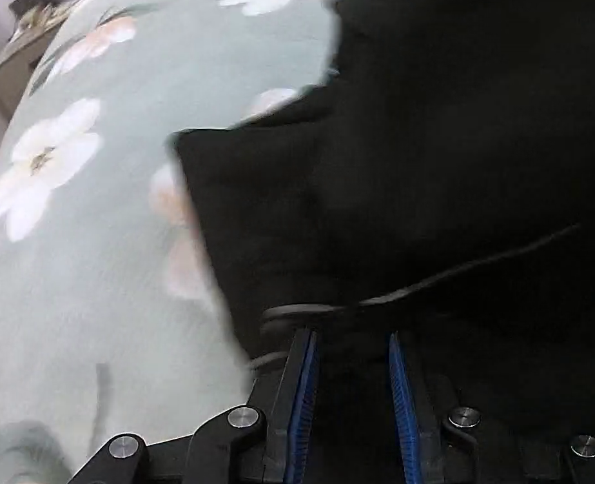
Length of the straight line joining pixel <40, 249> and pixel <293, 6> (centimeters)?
39.1 centimeters
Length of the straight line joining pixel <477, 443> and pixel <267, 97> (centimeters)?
31.7 centimeters
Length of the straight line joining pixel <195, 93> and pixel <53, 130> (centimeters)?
20.3 centimeters
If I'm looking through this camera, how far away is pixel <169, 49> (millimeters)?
434 millimeters
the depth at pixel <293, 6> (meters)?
0.431 meters
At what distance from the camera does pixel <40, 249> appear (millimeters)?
297 millimeters
